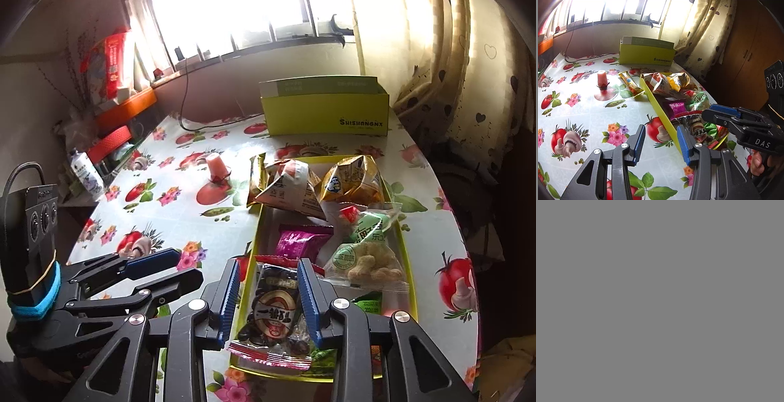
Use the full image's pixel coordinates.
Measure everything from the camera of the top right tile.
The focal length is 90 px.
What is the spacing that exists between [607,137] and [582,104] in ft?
0.399

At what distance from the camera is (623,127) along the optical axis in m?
0.183

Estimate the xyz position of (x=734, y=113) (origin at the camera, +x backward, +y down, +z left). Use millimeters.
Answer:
(-121, 16, -122)

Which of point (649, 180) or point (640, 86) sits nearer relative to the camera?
point (649, 180)

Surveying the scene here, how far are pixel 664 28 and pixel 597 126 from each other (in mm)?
621

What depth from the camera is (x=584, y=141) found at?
131 mm

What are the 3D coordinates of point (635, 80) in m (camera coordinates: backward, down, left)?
(-0.307, -0.078, 0.085)

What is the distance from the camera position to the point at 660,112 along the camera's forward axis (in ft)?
0.682

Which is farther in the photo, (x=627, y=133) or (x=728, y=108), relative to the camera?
(x=627, y=133)

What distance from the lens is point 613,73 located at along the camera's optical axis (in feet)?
1.027

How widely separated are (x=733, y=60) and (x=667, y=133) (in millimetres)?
976

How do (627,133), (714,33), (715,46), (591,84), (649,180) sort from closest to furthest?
(649,180), (627,133), (591,84), (714,33), (715,46)

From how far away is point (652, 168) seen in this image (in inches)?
5.53

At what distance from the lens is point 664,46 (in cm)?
38.6

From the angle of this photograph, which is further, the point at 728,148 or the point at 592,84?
the point at 592,84

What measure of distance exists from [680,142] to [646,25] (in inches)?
28.61

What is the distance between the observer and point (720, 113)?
0.110m

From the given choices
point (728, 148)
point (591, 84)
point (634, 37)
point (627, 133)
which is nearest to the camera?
point (627, 133)

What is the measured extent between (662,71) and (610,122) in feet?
1.043

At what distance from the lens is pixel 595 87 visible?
0.240m

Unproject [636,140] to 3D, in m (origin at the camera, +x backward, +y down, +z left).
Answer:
(-0.085, 0.036, 0.023)

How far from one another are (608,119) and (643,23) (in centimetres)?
66.3

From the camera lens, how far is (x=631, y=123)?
19.6cm
